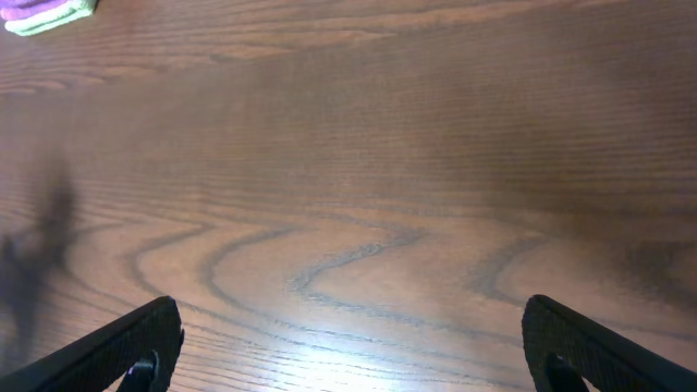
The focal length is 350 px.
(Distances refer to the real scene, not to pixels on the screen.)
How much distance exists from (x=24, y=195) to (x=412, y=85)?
48.5 cm

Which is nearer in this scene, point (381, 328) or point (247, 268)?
point (381, 328)

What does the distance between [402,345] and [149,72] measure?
0.40 m

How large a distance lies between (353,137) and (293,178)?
0.208 ft

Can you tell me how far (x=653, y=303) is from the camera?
208 mm

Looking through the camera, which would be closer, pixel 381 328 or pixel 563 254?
pixel 563 254

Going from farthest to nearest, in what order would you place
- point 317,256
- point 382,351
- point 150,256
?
point 150,256
point 317,256
point 382,351

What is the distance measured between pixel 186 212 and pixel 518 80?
31.4 cm

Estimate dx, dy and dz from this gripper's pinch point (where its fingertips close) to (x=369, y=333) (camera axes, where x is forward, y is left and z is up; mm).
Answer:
(163, -18, -67)

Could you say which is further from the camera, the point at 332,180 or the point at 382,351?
the point at 332,180

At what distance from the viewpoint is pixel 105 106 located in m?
0.42

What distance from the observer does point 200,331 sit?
30.5 cm

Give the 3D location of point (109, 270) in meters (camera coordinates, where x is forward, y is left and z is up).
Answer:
(0.358, 0.241, -0.078)

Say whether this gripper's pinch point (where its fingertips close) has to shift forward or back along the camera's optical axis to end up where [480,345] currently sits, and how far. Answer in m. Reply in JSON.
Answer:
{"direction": "forward", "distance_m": 0.138}

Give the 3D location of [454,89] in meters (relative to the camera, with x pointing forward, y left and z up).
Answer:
(0.283, -0.088, 0.084)

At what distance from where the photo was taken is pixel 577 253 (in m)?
0.23

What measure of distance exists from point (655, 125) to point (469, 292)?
0.16m

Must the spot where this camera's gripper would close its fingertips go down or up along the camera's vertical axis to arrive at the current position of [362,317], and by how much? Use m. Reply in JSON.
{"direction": "down", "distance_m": 0.057}

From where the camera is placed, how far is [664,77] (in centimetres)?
23.6

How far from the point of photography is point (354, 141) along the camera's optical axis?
11.87 inches

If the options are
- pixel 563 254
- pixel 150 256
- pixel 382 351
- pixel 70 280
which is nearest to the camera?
pixel 563 254

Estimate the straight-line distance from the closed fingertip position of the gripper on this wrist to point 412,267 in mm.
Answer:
173

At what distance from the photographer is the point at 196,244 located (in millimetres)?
329

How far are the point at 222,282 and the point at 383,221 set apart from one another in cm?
15.3

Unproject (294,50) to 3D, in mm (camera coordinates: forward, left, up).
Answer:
(348, 50, 142)

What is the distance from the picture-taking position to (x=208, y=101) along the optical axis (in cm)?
36.9

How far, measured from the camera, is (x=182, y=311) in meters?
0.32
